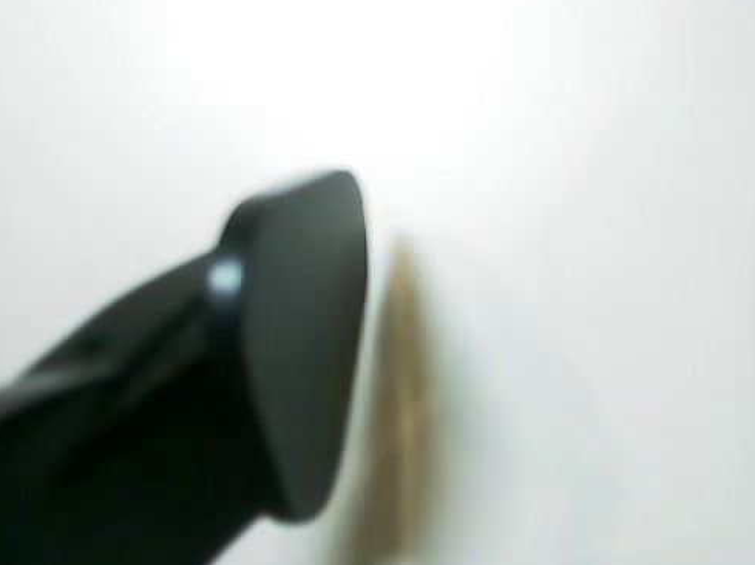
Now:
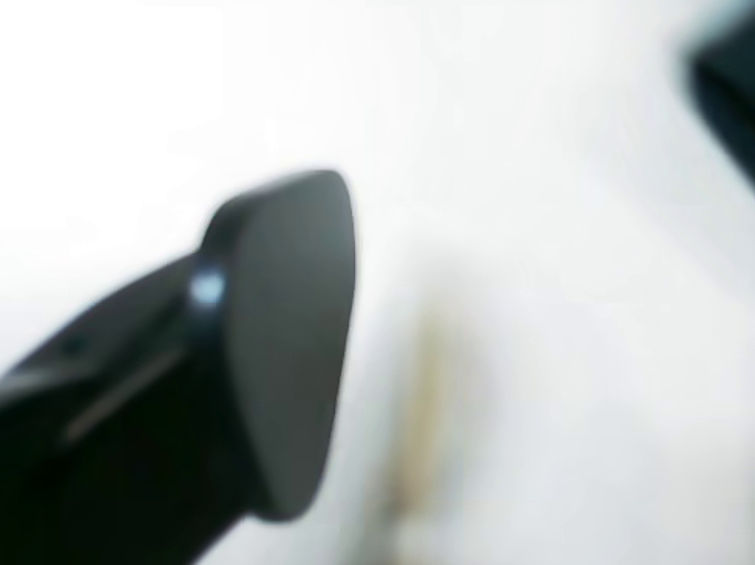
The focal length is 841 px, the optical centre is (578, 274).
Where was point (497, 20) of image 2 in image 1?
out of view
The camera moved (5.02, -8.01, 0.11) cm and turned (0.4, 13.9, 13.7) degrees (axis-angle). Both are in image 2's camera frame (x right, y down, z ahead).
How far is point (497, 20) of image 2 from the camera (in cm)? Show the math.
In image 1: out of view, so can't triangulate
Depth ≈ 16.9 cm
